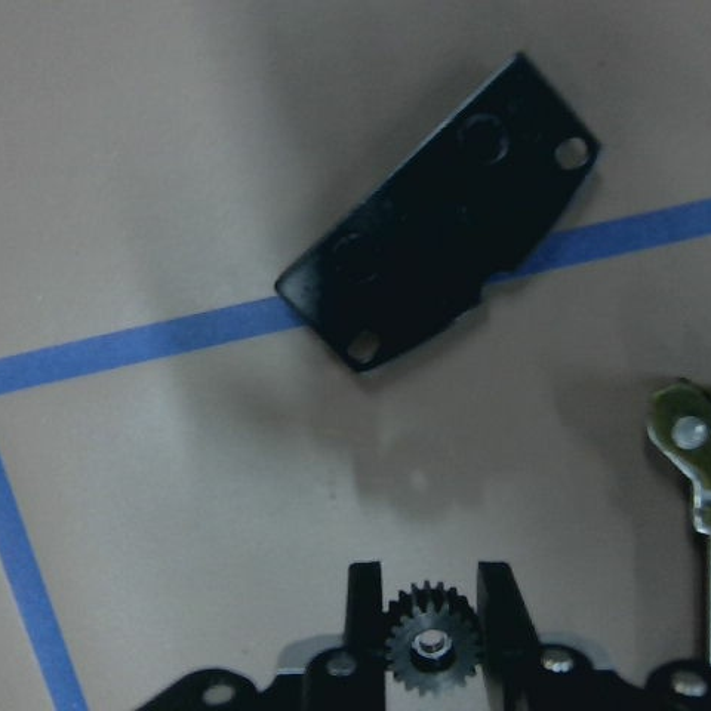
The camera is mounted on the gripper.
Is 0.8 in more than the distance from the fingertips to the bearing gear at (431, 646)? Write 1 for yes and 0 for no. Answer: 1
